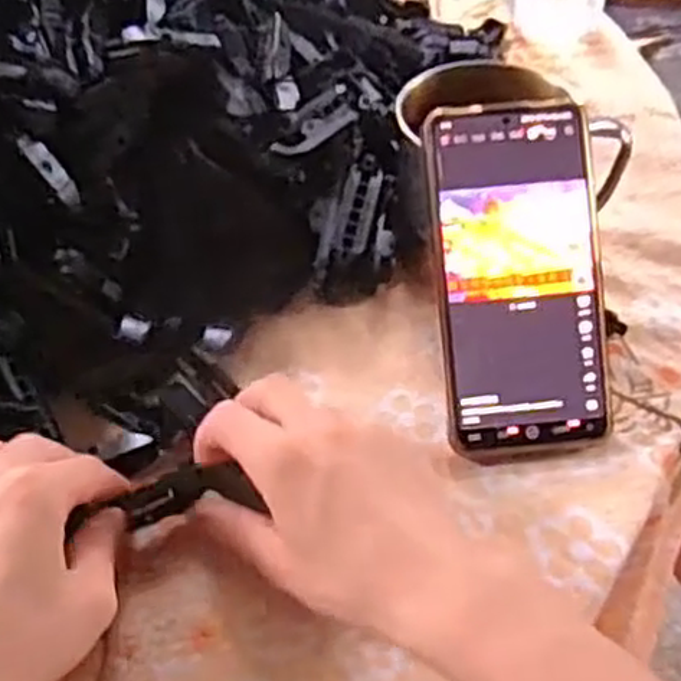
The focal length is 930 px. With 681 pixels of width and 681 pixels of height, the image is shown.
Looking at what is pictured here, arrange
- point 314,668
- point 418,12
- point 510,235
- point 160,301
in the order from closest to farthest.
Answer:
point 314,668, point 510,235, point 160,301, point 418,12

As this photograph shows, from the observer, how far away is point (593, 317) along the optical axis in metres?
0.453

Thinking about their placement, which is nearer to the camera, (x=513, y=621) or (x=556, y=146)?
(x=513, y=621)

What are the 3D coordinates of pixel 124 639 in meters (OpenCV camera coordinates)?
(-0.092, 0.128, 0.381)

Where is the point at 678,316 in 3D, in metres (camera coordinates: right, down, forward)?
(0.181, -0.012, 0.516)

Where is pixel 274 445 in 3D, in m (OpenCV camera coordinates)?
(-0.027, 0.043, 0.377)

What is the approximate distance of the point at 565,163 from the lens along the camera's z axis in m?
0.455

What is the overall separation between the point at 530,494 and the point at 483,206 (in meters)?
0.137

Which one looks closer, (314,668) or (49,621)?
(49,621)

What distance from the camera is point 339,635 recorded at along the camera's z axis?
38.5 cm

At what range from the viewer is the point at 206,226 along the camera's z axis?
50.3cm

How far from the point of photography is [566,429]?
17.68 inches

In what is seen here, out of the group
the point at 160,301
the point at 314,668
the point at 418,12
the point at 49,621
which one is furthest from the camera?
the point at 418,12

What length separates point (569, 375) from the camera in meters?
0.452

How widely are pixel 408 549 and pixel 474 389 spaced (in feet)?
0.390

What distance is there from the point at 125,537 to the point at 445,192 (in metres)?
0.219

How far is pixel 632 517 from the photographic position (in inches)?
16.91

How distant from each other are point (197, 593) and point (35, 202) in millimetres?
210

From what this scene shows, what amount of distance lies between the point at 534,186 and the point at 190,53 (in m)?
0.194

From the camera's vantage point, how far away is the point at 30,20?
480 mm

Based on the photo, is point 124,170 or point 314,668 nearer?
point 314,668

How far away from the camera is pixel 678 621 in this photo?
115.4 cm

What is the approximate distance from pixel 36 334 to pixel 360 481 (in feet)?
0.637
